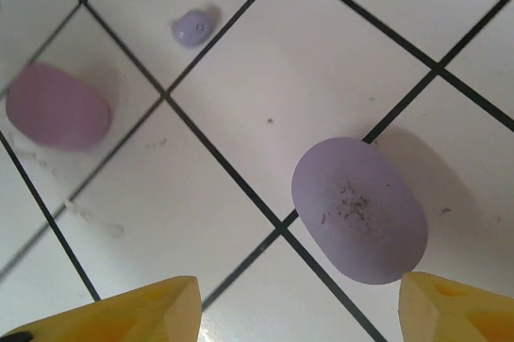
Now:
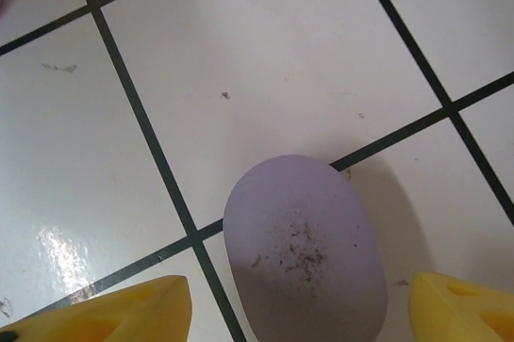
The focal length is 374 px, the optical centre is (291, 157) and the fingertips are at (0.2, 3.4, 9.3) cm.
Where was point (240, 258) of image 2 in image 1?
[312, 221]
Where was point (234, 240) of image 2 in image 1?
[304, 211]
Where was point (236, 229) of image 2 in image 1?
[303, 203]
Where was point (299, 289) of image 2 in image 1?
[357, 228]
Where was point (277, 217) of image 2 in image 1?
[327, 184]
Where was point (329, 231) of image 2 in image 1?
[365, 181]
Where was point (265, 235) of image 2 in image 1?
[323, 199]
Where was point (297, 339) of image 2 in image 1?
[368, 263]
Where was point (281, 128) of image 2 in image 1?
[316, 128]
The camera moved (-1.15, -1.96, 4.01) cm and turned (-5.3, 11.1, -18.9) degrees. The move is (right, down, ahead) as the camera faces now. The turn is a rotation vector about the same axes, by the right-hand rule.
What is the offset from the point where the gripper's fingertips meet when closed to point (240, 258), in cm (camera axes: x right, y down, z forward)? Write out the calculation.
Match in image 1: (312, 221)
Lens distortion: small
Corrected for the turn = (312, 221) rotated by (5.3, -11.1, 18.9) degrees = (224, 178)
Parallax in y = 178 - 258 = -80 px
Pixels from centre = 178 - 157 = 21 px
Depth = (focal length * move down - pixels from centre * move ahead) / parallax = (374 * (-1.96) - 21 * 4.01) / (-80) = (-733.04 - 84.21) / (-80) = -817.25 / (-80) = 10.2 cm
Right of the camera = (x - centre x) * depth / focal length = (240 - 291) * 10.2 / 374 = -1.4 cm
Down from the camera = (y - centre y) * depth / focal length = (258 - 157) * 10.2 / 374 = 2.8 cm
Offset = (right, down, depth) - fingertips = (-1.4, 2.8, 10.2) - (0.2, 3.4, 9.3) = (-1.6, -0.6, 0.9) cm
Would the fingertips close on that exact spot? maybe
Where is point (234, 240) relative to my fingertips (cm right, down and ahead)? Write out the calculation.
Match in image 1: (304, 211)
Lens distortion: small
Corrected for the turn = (304, 211) rotated by (5.3, -11.1, 18.9) degrees = (220, 166)
Parallax in y = 166 - 240 = -74 px
Pixels from centre = 166 - 157 = 9 px
Depth = (focal length * move down - pixels from centre * move ahead) / parallax = (374 * (-1.96) - 9 * 4.01) / (-74) = (-733.04 - 36.09) / (-74) = -769.13 / (-74) = 10.4 cm
Right of the camera = (x - centre x) * depth / focal length = (234 - 291) * 10.4 / 374 = -1.6 cm
Down from the camera = (y - centre y) * depth / focal length = (240 - 157) * 10.4 / 374 = 2.3 cm
Offset = (right, down, depth) - fingertips = (-1.6, 2.3, 10.4) - (0.2, 3.4, 9.3) = (-1.8, -1.1, 1.1) cm
Would the fingertips close on that exact spot? maybe
